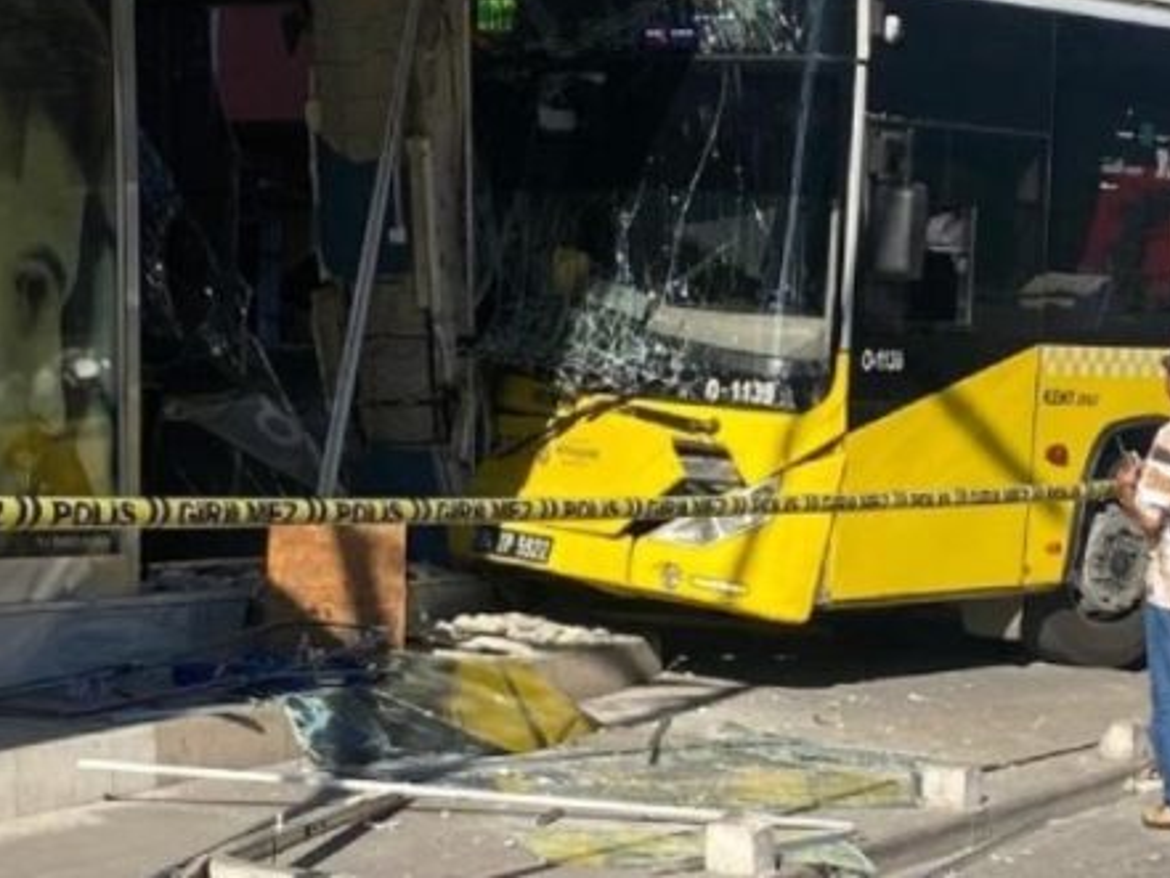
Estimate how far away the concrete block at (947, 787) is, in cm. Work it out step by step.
Opposite edges: (917, 788), (984, 788)
Physical span ~ 23.9 cm
Apparent span = 984 - 917 = 67 px
Focal length ~ 2450 px
Distance = focal length * physical span / apparent span = 2450 * 23.9 / 67 = 874.0 cm
